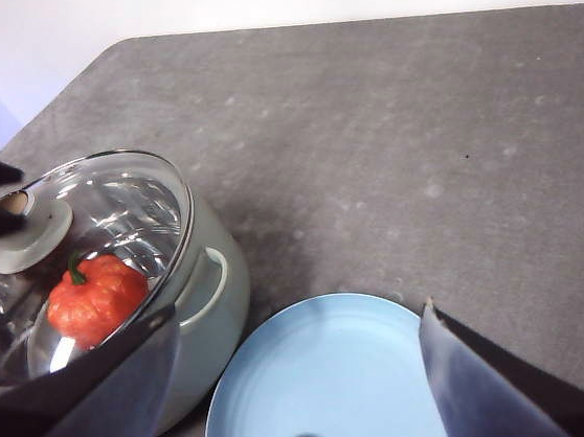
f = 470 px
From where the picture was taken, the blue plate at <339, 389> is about thirty-eight centimetres away.
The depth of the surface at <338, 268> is forty-five centimetres.
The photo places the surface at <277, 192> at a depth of fifty-five centimetres.
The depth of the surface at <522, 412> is eight centimetres.
